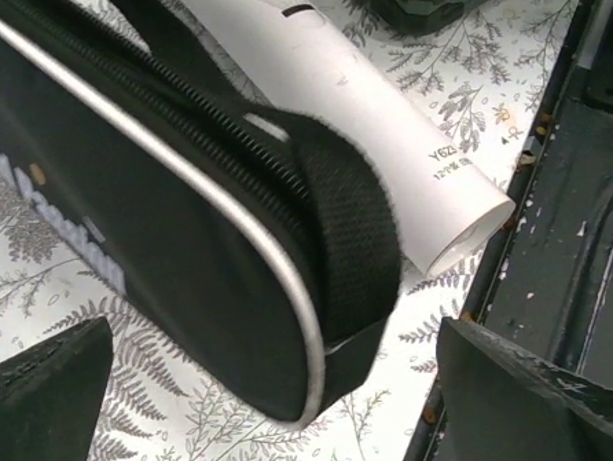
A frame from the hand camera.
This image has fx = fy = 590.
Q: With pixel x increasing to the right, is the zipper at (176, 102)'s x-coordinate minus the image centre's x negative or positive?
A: negative
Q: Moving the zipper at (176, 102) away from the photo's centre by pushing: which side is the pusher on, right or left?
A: right
